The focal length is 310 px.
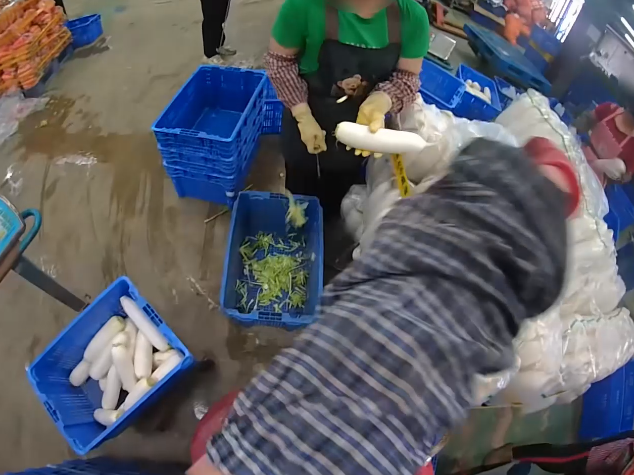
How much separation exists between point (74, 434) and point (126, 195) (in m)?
1.442

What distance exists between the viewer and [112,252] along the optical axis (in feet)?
4.845

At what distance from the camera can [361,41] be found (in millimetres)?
729

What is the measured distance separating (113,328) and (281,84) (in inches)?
43.32

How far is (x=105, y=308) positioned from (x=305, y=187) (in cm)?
101.3

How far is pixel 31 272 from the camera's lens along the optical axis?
2.449ft

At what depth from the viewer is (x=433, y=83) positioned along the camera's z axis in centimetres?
156.2

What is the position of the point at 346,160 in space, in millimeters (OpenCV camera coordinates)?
(138, -351, 1378)

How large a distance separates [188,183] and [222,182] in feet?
0.722

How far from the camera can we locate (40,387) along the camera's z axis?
66.7 centimetres

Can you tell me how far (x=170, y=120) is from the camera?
1358 mm

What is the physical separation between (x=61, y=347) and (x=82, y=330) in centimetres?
13.1

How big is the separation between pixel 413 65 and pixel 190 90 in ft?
4.140

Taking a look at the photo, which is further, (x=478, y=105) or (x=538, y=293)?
(x=478, y=105)

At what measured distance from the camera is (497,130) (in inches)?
31.33

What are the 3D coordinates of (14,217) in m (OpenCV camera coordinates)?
(-0.879, -0.081, 0.583)

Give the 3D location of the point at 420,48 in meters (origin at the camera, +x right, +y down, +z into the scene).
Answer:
(0.339, -0.577, 0.786)

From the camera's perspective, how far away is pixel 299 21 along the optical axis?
0.709m

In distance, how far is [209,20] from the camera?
6.898 feet
